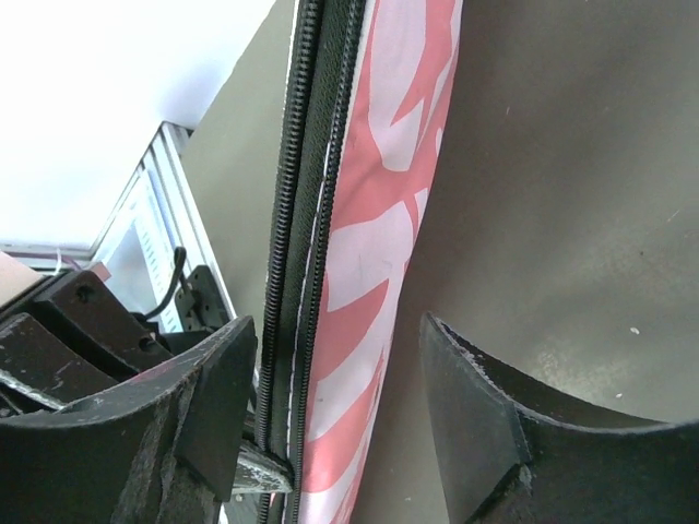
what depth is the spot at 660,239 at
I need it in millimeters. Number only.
208
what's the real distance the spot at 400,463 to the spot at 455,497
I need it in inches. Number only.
8.8
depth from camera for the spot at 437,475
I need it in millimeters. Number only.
110
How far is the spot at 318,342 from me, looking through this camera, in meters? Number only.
0.146
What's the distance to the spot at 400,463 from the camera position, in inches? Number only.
11.8
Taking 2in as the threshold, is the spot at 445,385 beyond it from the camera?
yes
